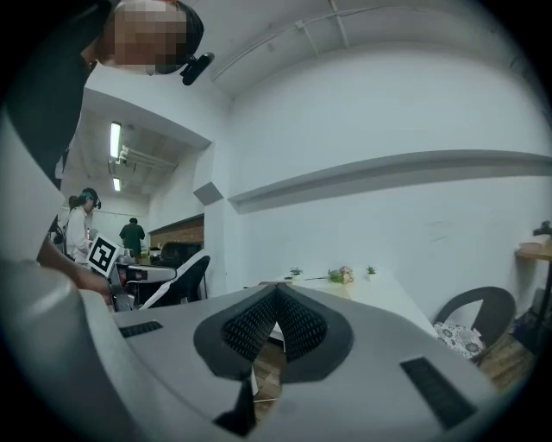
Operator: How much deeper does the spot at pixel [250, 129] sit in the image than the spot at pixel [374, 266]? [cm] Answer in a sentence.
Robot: The spot at pixel [250, 129] is 50.2 cm farther back.
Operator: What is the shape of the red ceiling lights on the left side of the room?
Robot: The lights are white, not red; they are elongated.
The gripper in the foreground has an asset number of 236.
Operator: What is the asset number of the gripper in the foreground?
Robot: 236
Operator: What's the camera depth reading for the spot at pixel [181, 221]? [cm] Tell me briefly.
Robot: 201.0 cm from the camera.
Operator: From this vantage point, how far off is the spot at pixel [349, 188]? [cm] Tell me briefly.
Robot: Roughly 83.0 cm.
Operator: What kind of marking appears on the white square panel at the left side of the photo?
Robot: A black-and-white fiducial marker pattern
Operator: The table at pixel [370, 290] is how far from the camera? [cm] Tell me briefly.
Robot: Depth: 54.7 cm.
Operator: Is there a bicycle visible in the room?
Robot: No, there is not.
